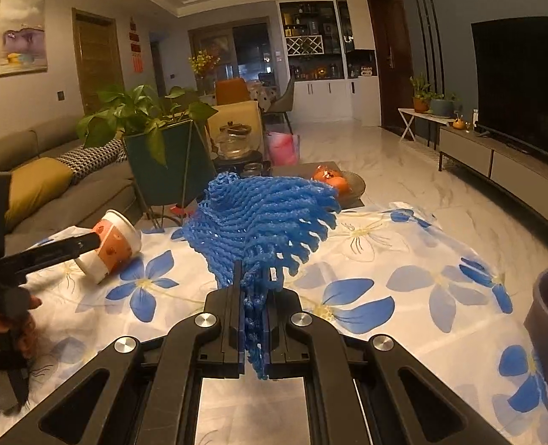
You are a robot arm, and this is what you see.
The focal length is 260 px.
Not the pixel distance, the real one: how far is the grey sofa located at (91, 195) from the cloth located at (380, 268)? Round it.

5 ft

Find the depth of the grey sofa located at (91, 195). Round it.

4 ft

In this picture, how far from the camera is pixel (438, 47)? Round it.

6 ft

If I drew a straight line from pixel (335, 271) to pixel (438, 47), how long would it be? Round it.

10 ft

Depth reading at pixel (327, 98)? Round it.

14 ft

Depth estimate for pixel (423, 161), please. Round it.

7 ft

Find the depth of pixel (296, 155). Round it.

7 ft

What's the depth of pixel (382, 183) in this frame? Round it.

6 ft

